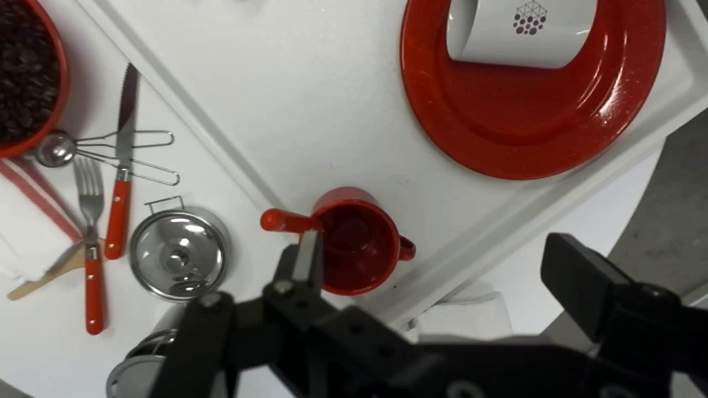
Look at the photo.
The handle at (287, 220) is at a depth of 28.5 centimetres.
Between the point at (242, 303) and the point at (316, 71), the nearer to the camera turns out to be the point at (242, 303).
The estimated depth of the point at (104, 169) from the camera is 41.1 centimetres.
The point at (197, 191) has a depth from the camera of 42.1 centimetres.
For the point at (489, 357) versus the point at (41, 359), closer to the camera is the point at (489, 357).
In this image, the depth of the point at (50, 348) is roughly 45.5 centimetres.
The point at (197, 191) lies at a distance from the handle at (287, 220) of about 18.1 centimetres.
